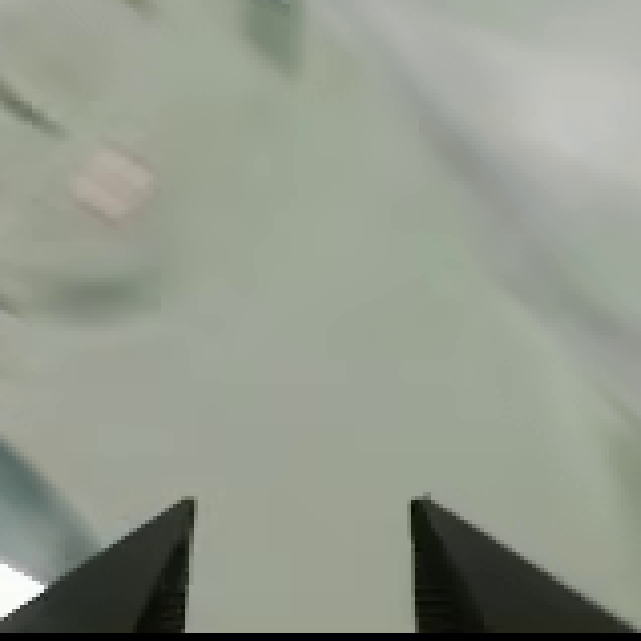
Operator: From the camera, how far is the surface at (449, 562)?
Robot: The camera is 164 millimeters from the surface at (449, 562).
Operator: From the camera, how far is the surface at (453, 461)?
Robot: The camera is 299 millimeters from the surface at (453, 461).
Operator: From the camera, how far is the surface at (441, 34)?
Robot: The camera is 295 millimeters from the surface at (441, 34).
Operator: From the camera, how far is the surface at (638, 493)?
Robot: The camera is 276 millimeters from the surface at (638, 493).
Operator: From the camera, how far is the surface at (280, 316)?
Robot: The camera is 320 millimeters from the surface at (280, 316).
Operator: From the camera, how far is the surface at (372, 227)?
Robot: The camera is 305 millimeters from the surface at (372, 227).
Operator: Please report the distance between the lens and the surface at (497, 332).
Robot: The depth is 291 millimeters.
